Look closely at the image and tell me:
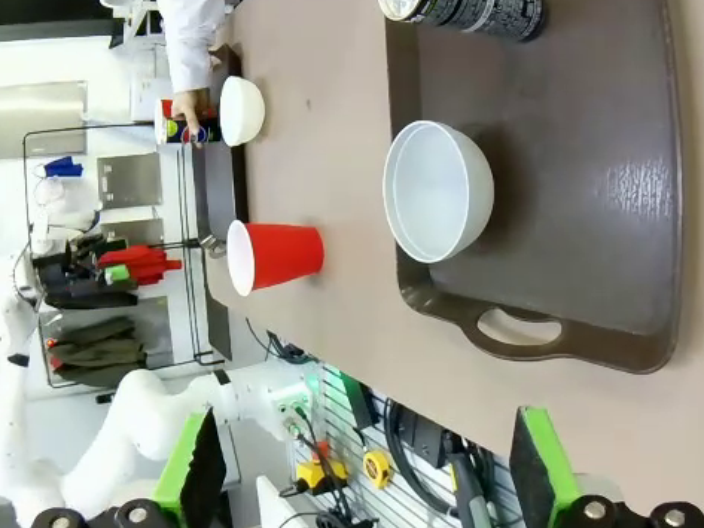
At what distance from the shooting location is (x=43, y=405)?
384.7cm

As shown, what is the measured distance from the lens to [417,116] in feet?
1.628

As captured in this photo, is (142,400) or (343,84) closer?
(343,84)

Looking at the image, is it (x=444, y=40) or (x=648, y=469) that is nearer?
(x=648, y=469)

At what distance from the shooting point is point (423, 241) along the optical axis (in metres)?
0.454

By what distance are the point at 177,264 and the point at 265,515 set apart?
10.189 feet

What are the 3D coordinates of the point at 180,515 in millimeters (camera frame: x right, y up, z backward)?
(-37, -54, -104)

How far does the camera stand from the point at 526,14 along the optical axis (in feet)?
1.117

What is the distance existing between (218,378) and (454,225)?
2.679 ft

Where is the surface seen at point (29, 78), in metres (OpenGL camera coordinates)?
(-2.648, 1.539, -3.694)

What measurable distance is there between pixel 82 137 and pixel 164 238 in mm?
1108

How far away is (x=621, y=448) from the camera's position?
1.122ft

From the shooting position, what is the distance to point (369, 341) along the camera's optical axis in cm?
63.7

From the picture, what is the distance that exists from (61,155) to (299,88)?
3.973 metres

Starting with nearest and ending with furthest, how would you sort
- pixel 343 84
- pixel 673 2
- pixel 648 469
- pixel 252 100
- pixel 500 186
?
pixel 673 2 → pixel 648 469 → pixel 500 186 → pixel 343 84 → pixel 252 100

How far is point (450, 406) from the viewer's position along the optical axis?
1.694ft

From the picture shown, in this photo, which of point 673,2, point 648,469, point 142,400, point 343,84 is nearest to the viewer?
point 673,2

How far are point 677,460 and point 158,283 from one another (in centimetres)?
433.8

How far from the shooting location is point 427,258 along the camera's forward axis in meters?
0.433

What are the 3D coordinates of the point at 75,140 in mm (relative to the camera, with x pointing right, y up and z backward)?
(-2262, 1019, -3939)

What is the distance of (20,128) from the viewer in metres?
3.713

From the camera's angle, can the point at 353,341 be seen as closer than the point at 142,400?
Yes

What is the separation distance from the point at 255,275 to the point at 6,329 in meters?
0.527
